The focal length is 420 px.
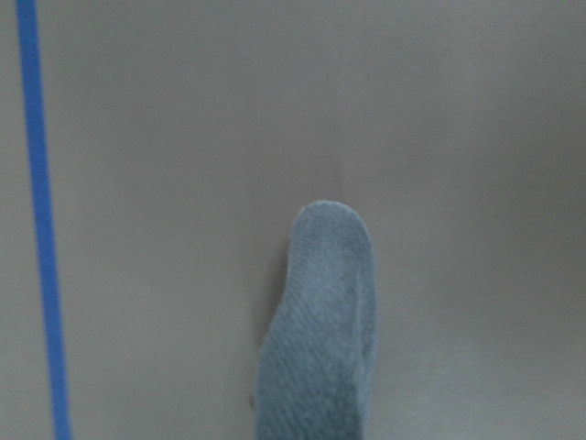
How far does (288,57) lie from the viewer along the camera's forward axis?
0.200 meters

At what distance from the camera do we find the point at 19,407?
23.5 centimetres

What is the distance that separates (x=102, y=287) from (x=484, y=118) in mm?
210

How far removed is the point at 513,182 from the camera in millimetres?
206

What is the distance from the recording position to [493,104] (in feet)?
0.657

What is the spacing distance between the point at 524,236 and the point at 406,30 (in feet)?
0.379

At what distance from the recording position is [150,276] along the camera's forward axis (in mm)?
220

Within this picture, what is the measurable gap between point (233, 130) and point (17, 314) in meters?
0.153

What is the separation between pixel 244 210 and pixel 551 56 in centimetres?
16.2

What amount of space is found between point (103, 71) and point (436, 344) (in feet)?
0.708

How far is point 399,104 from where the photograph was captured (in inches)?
7.95

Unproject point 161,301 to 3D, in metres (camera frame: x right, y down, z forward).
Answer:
(-0.070, 0.043, 0.223)

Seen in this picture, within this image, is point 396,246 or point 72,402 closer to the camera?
point 396,246

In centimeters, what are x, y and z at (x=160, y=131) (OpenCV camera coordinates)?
(-6.6, -4.3, 20.8)

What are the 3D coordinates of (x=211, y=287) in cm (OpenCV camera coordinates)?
(-4.3, 3.6, 22.0)

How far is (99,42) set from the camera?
7.97 inches

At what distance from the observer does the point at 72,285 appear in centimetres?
22.3

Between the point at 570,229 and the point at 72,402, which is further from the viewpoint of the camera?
the point at 72,402

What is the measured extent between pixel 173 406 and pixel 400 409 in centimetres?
12.4

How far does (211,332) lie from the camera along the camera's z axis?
0.736 ft
